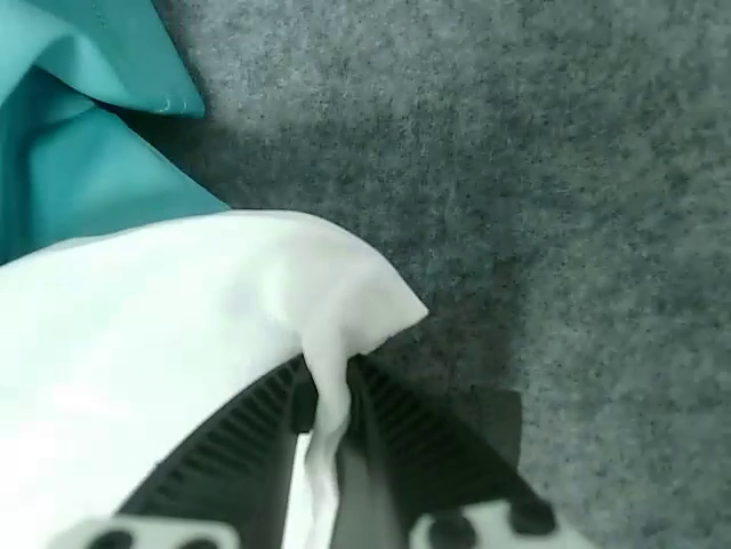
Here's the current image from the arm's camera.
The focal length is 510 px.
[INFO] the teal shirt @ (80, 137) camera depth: 0.166 m
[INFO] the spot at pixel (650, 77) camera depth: 0.158 m
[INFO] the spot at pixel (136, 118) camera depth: 0.183 m
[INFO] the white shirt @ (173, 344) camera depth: 0.158 m
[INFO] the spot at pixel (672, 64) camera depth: 0.156 m
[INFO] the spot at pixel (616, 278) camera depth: 0.169 m
